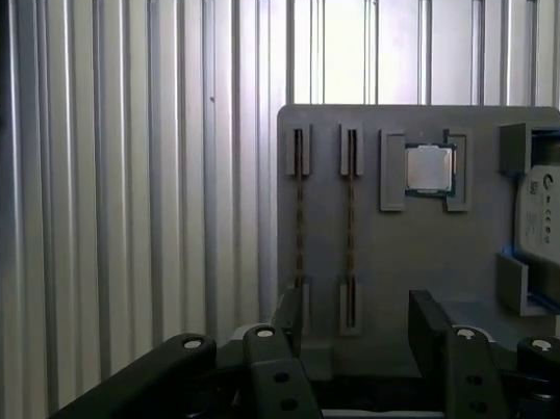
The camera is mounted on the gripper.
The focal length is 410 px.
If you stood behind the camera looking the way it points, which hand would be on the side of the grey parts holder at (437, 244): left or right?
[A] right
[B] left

A

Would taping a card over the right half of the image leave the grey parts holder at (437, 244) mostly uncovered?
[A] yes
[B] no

B

